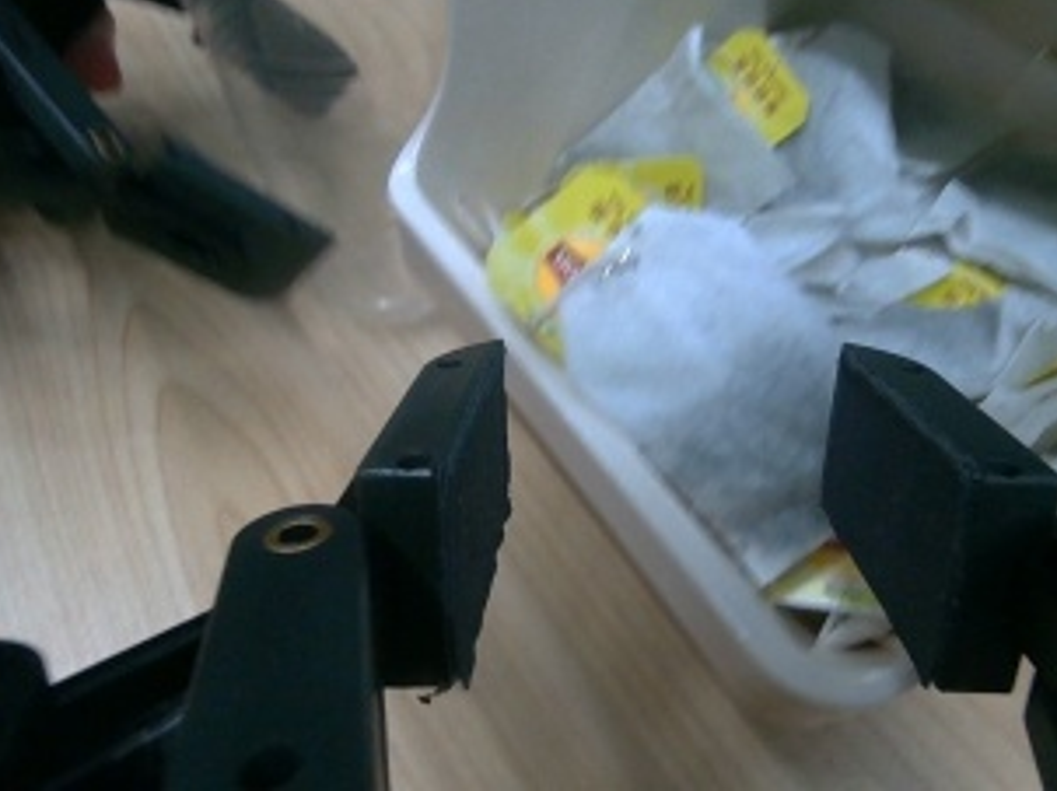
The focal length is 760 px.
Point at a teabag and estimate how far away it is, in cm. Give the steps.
Position in the image: (701, 344)
Edges: (647, 457), (814, 302)
Apparent size = sqrt((814 - 647)**2 + (457 - 302)**2) = 228 px
True size ~ 4.0 cm
Depth = focal length * true size / apparent size = 760 * 4.0 / 228 = 13.3 cm
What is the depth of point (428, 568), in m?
0.072
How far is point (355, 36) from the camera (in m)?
0.290
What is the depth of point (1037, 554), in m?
0.071
